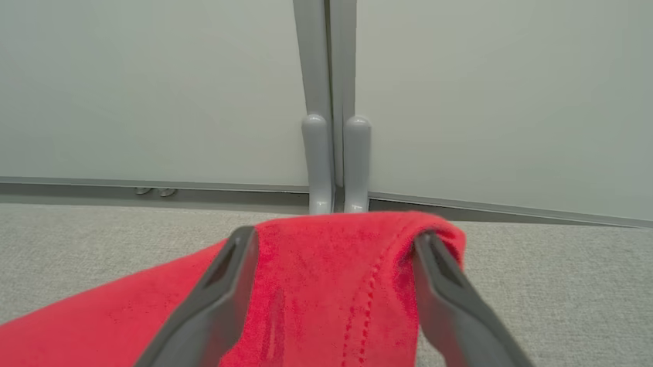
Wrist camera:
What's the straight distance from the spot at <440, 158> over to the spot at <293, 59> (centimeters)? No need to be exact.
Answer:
28 centimeters
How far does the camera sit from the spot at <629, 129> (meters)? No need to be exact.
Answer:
0.54 meters
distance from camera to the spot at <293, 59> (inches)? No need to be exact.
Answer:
20 inches
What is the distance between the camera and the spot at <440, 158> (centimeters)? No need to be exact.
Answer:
62 centimeters
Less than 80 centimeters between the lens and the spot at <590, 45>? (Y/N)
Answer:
Y
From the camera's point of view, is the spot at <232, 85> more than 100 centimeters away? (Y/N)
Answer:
N
